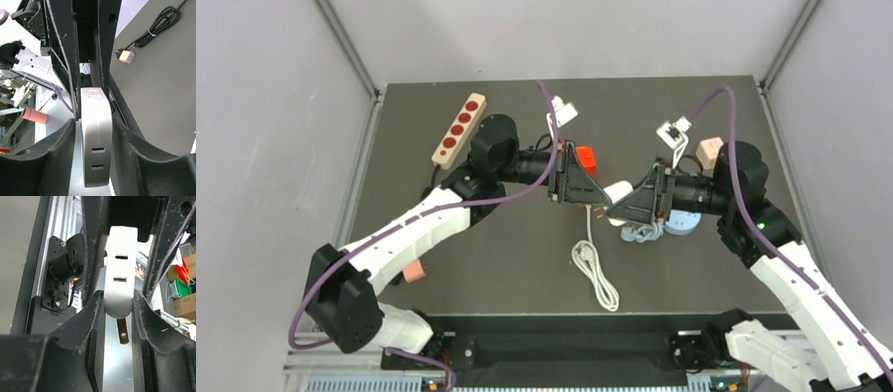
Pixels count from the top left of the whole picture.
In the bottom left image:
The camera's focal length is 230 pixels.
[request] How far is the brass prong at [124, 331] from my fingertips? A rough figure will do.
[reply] Roughly 2 centimeters.
